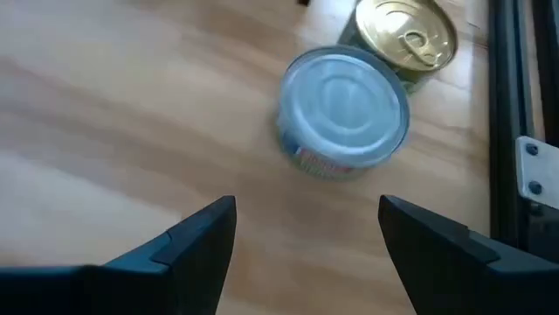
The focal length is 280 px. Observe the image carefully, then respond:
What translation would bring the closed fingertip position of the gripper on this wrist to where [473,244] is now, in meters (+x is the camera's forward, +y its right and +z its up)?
(-0.043, 0.034, -0.002)

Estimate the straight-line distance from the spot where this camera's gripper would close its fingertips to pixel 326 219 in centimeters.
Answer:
7.8

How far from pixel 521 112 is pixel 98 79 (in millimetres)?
321

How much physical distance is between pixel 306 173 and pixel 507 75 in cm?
20.6

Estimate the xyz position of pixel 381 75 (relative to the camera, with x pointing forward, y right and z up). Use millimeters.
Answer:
(192, 65, 56)

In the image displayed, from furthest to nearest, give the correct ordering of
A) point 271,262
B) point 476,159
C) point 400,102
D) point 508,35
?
point 508,35 → point 476,159 → point 400,102 → point 271,262

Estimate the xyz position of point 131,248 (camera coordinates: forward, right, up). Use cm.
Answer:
(15.4, -8.5, -5.0)

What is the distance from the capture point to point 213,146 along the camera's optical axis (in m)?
0.186

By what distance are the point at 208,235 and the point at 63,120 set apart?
0.157 m

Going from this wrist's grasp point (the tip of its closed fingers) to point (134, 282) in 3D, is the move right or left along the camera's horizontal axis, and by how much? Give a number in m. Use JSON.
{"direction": "left", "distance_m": 0.035}

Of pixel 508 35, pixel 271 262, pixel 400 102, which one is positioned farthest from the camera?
pixel 508 35

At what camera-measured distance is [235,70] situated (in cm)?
21.2

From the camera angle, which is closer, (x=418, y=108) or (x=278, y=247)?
(x=278, y=247)

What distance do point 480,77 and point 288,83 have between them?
0.200 metres

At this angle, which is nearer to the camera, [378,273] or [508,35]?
[378,273]

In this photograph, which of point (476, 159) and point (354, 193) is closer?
point (354, 193)

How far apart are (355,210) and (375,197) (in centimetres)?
1.8

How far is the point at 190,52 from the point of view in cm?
20.9

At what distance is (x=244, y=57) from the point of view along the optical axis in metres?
0.218

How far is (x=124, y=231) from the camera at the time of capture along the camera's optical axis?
6.18 inches

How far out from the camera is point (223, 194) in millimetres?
176

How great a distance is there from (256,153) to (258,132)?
1.6cm

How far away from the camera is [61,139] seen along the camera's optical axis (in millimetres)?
168

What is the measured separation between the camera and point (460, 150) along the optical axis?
0.225m

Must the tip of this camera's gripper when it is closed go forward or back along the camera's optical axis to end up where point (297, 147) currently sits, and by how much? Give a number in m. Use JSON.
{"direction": "forward", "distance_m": 0.065}

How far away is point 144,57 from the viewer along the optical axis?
200mm

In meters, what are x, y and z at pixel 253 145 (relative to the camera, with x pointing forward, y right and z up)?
(0.192, -0.022, 0.008)
